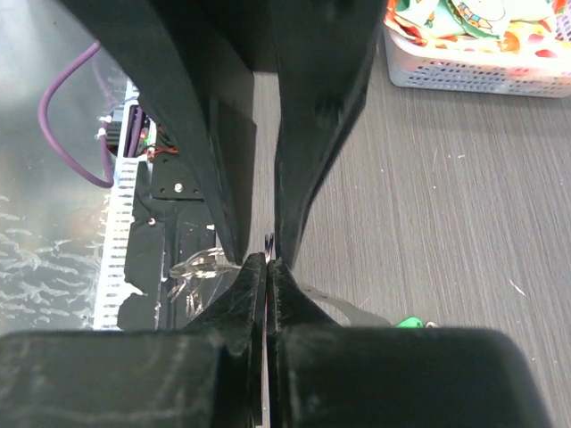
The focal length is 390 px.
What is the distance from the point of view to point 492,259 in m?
0.495

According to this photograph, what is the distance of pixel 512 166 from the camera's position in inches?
21.58

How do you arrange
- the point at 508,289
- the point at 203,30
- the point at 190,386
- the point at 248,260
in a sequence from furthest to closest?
1. the point at 508,289
2. the point at 248,260
3. the point at 203,30
4. the point at 190,386

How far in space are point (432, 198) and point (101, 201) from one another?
1.378 feet

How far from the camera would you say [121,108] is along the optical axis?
507 millimetres

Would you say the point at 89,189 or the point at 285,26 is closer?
the point at 285,26

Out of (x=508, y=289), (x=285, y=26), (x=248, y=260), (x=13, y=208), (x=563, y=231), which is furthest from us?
(x=563, y=231)

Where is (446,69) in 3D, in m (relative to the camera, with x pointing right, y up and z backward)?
(0.211, 0.190, -0.512)

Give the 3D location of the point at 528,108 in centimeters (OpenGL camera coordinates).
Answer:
(36.5, 15.9, -58.8)

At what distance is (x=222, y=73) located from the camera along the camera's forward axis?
11.8 centimetres

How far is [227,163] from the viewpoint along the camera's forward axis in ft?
0.407

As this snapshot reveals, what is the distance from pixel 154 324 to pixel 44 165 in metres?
0.243

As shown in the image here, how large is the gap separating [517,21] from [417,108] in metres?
0.199

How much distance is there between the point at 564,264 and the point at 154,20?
0.585 m

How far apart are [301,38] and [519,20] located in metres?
0.650

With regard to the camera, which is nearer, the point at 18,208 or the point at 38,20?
the point at 18,208

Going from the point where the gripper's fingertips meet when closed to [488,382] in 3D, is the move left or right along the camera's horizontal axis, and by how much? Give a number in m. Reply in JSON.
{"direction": "right", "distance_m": 0.024}

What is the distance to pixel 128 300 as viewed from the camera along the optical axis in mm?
424

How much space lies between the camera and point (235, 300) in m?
0.097

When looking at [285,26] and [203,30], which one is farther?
[203,30]

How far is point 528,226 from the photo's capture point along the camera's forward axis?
51.8 cm

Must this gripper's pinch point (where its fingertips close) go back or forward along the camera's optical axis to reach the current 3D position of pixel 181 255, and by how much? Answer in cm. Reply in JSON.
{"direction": "forward", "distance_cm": 30.0}

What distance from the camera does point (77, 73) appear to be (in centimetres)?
51.8

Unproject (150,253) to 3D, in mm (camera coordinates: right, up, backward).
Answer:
(-158, -46, -444)

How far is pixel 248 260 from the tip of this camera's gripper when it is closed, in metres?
0.014

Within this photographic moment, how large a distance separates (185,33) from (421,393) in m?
0.088

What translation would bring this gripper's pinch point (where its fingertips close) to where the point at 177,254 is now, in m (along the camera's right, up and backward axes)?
(-0.119, -0.028, -0.300)
